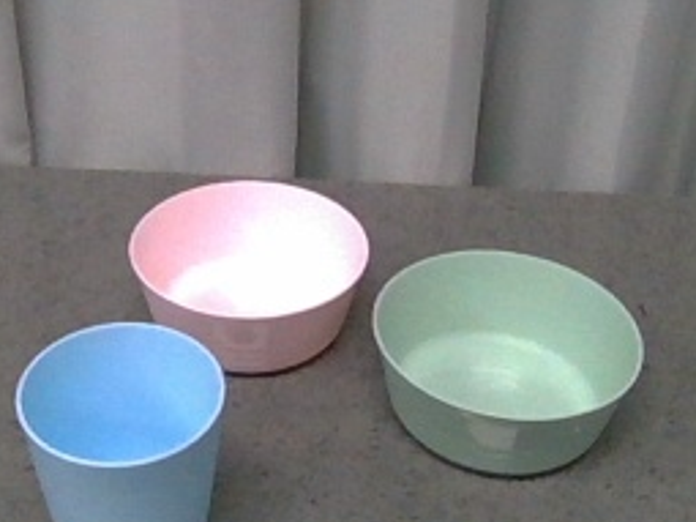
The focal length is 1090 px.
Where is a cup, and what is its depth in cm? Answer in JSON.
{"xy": [118, 403], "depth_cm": 44.8}
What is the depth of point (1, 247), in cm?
63.3
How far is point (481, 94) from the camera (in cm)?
69.5
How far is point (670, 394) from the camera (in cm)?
52.2
